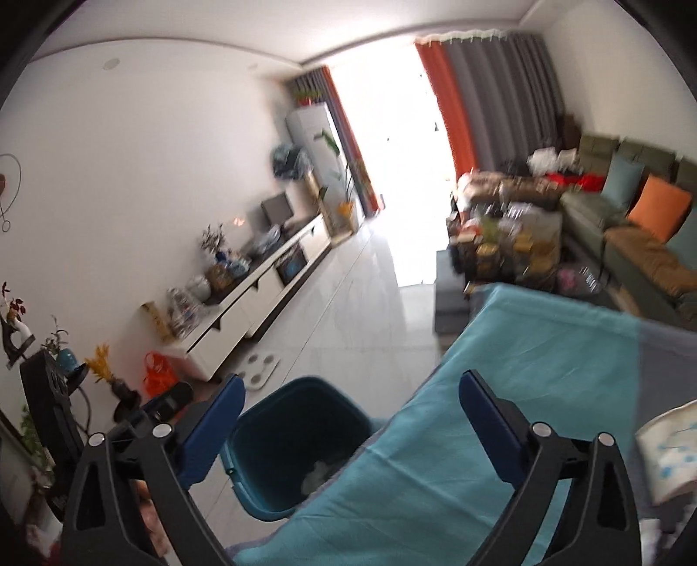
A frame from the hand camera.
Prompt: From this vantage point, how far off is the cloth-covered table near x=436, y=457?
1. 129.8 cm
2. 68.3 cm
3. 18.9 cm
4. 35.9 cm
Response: 3.

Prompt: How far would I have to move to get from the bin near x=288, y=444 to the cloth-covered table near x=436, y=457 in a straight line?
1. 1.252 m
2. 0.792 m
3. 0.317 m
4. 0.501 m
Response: 3.

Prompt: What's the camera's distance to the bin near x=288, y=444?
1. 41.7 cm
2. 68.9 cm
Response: 1.

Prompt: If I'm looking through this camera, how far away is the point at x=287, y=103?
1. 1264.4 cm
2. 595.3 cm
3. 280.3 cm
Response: 3.

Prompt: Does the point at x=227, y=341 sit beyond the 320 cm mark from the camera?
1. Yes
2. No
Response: 2.

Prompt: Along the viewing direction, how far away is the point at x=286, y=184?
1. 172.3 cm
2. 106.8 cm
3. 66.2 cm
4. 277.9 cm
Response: 4.

